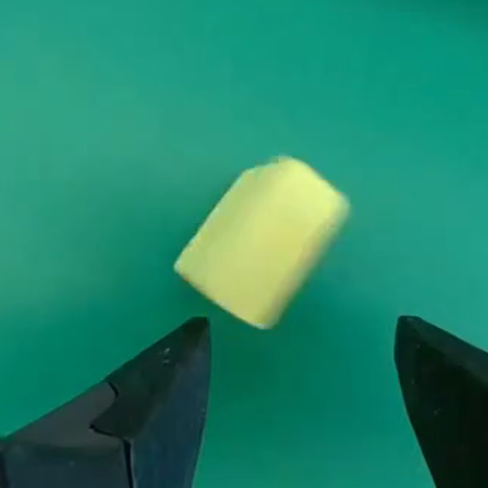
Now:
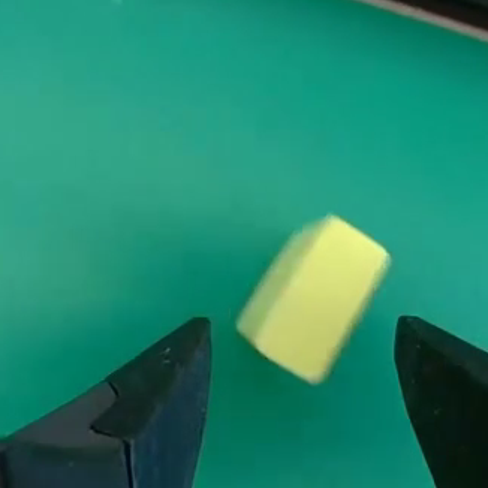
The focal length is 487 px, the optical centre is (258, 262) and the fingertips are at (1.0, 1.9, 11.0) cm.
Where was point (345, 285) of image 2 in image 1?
[296, 228]
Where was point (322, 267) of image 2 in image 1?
[272, 209]
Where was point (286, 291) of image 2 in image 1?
[232, 233]
